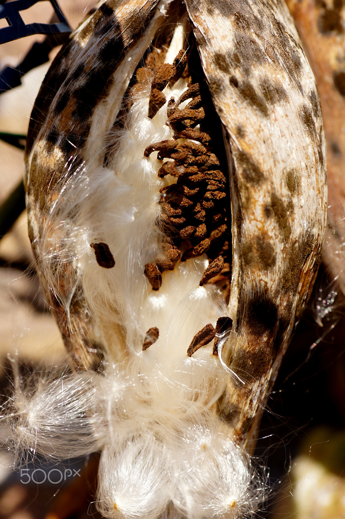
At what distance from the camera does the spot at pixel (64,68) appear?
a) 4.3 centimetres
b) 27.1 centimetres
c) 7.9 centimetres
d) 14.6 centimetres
c)
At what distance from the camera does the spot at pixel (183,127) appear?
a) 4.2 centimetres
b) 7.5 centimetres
b)
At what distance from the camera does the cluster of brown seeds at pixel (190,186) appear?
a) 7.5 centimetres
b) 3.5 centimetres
a)
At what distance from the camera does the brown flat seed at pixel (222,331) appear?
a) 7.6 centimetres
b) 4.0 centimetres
a)
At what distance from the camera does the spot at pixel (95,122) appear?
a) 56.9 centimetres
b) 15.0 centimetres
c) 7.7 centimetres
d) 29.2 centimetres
c)
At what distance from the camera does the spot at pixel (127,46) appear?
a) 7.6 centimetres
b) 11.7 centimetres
a)
